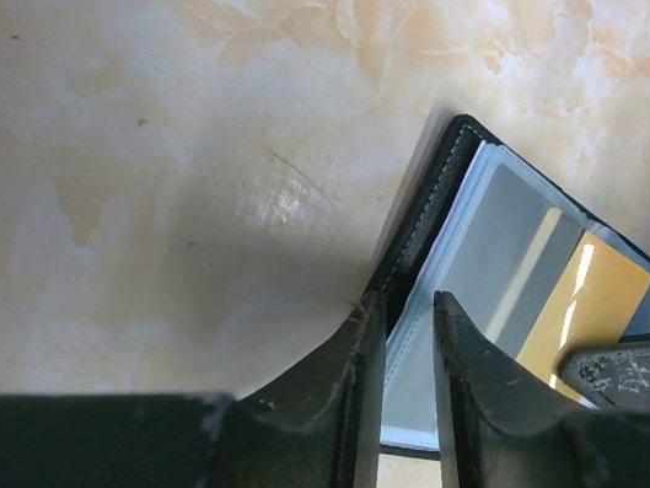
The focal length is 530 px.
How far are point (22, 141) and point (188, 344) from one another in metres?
0.055

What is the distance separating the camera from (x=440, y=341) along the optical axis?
0.380ft

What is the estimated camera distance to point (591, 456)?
0.096 ft

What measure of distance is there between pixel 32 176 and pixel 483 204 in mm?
111

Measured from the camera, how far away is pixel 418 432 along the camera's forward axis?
0.162 m

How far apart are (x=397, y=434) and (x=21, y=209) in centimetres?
11.3

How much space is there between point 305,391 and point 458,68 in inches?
4.28

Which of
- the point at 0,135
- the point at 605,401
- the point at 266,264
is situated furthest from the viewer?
the point at 605,401

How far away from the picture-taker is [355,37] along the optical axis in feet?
0.440

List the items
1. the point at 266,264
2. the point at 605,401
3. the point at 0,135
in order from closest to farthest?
the point at 0,135
the point at 266,264
the point at 605,401

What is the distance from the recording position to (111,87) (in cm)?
11.3

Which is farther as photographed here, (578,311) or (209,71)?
(578,311)

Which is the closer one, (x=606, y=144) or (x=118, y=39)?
(x=118, y=39)

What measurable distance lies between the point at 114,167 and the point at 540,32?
0.132 m

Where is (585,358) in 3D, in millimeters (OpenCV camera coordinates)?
(93, 41, 178)

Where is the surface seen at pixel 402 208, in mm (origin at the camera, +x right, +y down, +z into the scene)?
(23, -10, 152)

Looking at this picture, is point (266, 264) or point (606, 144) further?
point (606, 144)

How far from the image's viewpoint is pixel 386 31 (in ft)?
0.451

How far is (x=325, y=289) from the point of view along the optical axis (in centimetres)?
14.6

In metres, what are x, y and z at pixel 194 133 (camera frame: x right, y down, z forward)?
(-0.028, -0.024, 0.122)

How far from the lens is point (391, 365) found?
15.2cm

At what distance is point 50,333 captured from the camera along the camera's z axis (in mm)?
119

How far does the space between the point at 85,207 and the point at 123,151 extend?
1.4 centimetres
